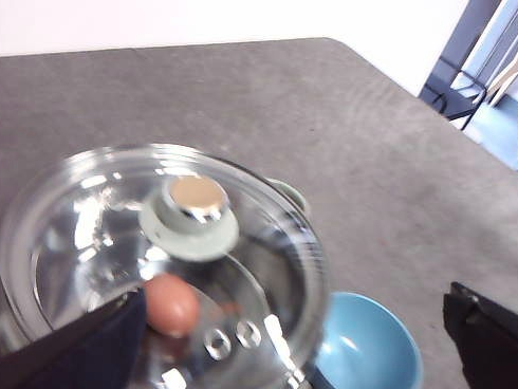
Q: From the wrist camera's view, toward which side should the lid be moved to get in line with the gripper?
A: Right.
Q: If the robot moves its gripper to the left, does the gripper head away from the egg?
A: No.
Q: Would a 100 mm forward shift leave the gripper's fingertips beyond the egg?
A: No.
